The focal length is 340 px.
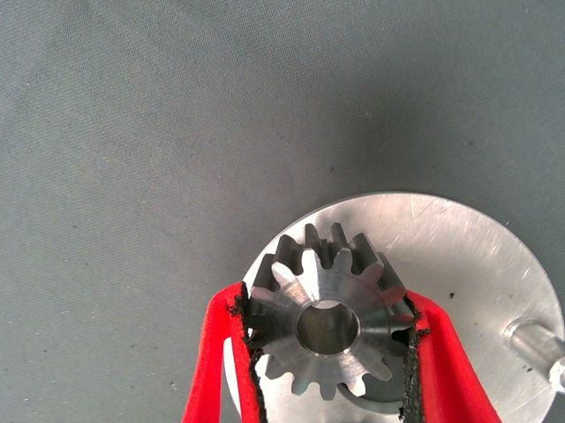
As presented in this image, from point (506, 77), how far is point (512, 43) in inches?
0.46

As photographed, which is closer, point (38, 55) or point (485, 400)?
point (485, 400)

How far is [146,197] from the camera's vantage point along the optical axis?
0.444 ft

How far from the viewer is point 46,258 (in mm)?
141

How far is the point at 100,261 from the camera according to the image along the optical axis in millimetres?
141

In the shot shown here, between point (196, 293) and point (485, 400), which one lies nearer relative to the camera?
point (485, 400)

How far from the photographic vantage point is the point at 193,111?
0.423ft

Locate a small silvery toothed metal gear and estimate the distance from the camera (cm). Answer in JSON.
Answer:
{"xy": [328, 328], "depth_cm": 8.8}

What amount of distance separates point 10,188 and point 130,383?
97 millimetres

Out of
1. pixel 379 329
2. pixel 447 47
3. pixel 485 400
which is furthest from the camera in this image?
pixel 447 47

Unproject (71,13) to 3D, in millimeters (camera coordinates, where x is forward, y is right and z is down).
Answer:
(123, -79, -73)

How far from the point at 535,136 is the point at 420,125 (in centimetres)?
4.3

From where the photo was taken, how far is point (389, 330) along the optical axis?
0.084m

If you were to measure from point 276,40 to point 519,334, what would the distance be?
0.143 metres

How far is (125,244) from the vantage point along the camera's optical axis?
13.9 centimetres

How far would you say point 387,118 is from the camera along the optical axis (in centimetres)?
12.7

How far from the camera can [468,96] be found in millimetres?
125

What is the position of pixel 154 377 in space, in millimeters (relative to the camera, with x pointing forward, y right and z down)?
(150, -59, 72)
